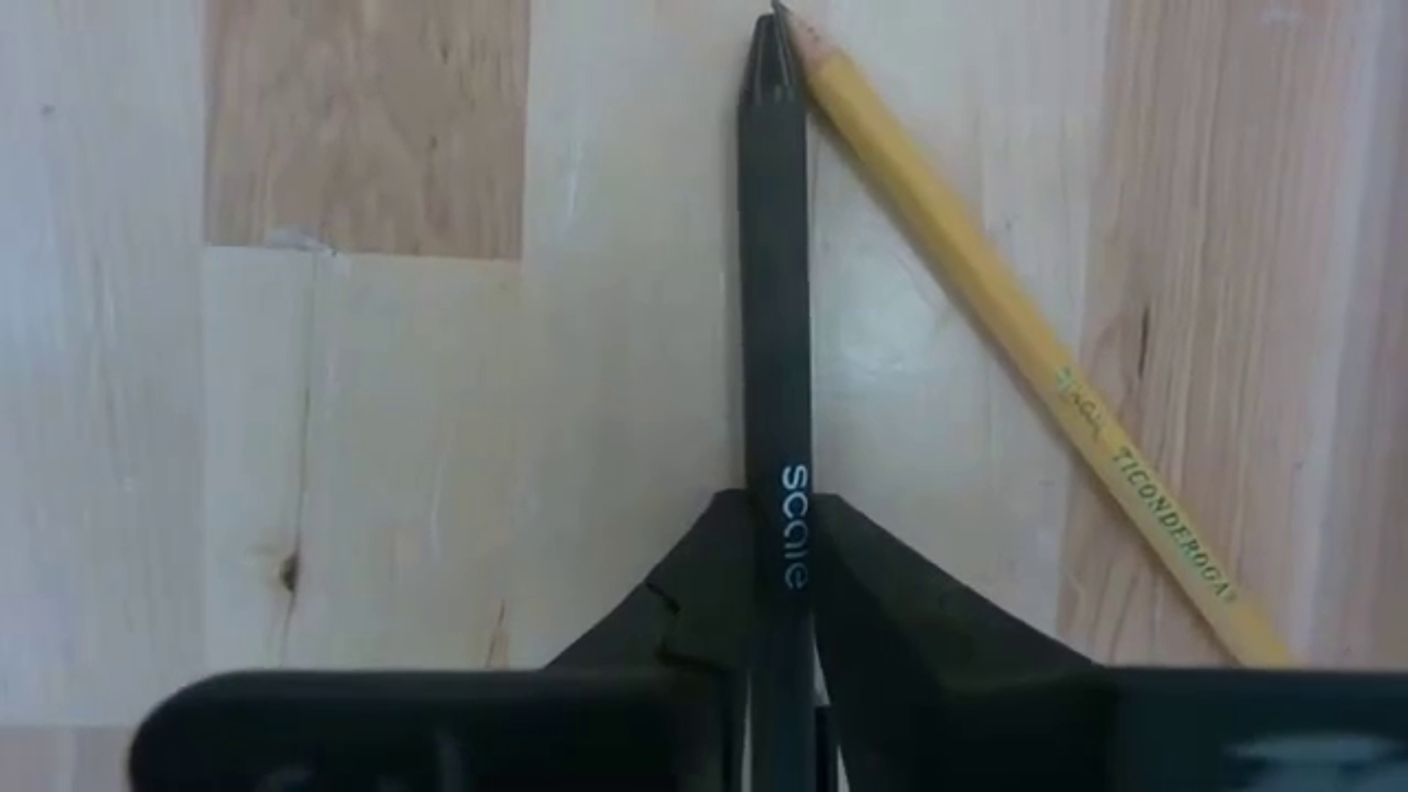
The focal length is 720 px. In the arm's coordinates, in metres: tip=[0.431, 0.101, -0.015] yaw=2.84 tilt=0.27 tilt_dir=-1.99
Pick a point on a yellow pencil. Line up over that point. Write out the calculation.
Yellow pencil: at (960, 251)
Going straight down, the gripper lands at: (775, 524)
Gap right in the image: about 0.024 m
Gap up in the image: about 0.040 m
Image right, in the arm's axes = (cos(yaw), sin(yaw)) = (cos(2.84), sin(2.84)) = (-0.955, 0.297)
Image up, in the arm's axes = (-sin(yaw), cos(yaw)) = (-0.297, -0.955)
Move = gap right * image right + gap up * image up = 0.024 * (-0.955, 0.297) + 0.040 * (-0.297, -0.955) = (-0.035, -0.031) m
Target = tip + move = (0.431, 0.101) + (-0.035, -0.031) = (0.396, 0.070) m
Distance to move = sqrt((-0.035)^2 + (-0.031)^2) = 0.047 m
Already lined up (within 0.02 m)? 0.047 >= 0.02, so no
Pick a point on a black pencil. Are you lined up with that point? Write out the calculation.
Black pencil: at (771, 108)
Going straight down, the gripper lands at: (775, 524)
Gap right in the image: about -0.002 m
Gap up in the image: about 0.058 m
Image right, in the arm's axes = (cos(yaw), sin(yaw)) = (cos(2.84), sin(2.84)) = (-0.955, 0.297)
Image up, in the arm's axes = (-sin(yaw), cos(yaw)) = (-0.297, -0.955)
Move = gap right * image right + gap up * image up = -0.002 * (-0.955, 0.297) + 0.058 * (-0.297, -0.955) = (-0.015, -0.056) m
Target = tip + move = (0.431, 0.101) + (-0.015, -0.056) = (0.416, 0.045) m
Distance to move = sqrt((-0.015)^2 + (-0.056)^2) = 0.058 m
Lined up (within 0.02 m)? 0.058 >= 0.02, so no
